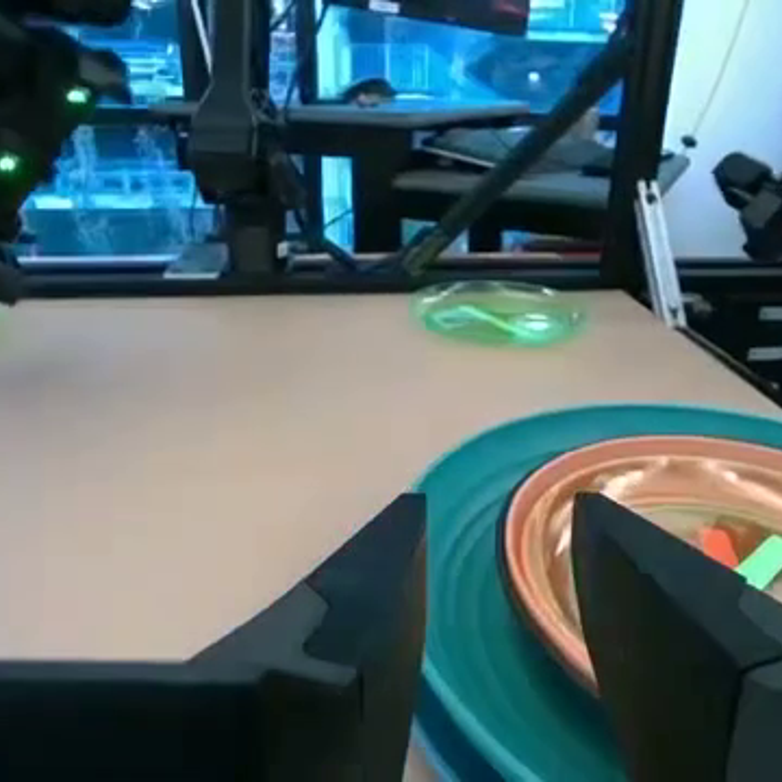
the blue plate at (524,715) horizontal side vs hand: Right
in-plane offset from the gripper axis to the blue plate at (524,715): 1.7cm right, 10.3cm down
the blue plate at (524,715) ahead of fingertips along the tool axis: 6.5cm
